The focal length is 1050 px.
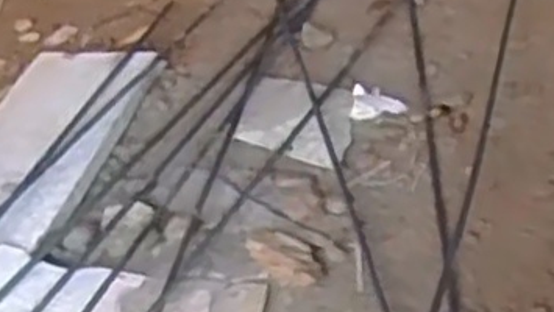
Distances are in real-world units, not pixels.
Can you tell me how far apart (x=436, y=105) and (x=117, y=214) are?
13.00 inches

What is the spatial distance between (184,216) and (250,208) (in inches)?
2.37

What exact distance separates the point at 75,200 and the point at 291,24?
0.342 meters

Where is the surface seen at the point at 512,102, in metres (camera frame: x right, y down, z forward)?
(0.235, -0.053, 1.031)

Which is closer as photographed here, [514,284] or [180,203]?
[514,284]

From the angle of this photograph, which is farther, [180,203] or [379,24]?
[379,24]

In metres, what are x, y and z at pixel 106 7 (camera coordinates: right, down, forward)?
(-0.208, -0.183, 1.290)

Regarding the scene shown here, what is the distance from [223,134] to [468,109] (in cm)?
24.5

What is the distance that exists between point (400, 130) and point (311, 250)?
0.181m

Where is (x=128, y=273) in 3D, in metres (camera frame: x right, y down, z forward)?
(-0.128, 0.102, 0.925)

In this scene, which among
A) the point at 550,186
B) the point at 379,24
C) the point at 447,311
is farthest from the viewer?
the point at 379,24

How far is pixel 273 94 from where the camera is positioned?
3.566 ft

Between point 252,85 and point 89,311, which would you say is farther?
point 252,85

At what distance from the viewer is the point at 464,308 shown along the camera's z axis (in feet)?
2.766

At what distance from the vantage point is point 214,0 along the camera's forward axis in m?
1.253

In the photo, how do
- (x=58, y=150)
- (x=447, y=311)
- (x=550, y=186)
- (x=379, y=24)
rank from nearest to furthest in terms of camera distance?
1. (x=447, y=311)
2. (x=550, y=186)
3. (x=58, y=150)
4. (x=379, y=24)

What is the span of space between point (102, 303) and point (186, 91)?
321 mm

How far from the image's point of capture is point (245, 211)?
3.182ft

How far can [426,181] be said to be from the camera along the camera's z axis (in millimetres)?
958

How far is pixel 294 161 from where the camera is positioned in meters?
1.014

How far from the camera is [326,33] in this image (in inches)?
45.72

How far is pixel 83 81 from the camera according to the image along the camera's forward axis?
112.5 centimetres

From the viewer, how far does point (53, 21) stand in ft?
4.199
